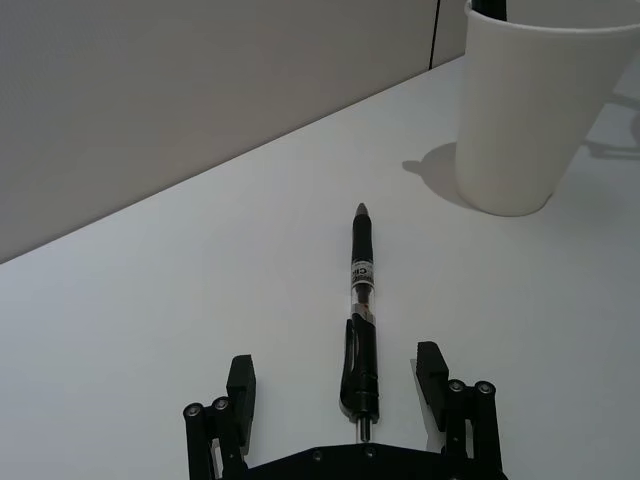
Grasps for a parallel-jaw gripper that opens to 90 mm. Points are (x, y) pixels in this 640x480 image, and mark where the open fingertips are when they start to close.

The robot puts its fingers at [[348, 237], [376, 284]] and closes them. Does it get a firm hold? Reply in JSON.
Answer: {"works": false, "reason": "slips"}

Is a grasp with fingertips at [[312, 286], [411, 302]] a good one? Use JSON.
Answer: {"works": true}

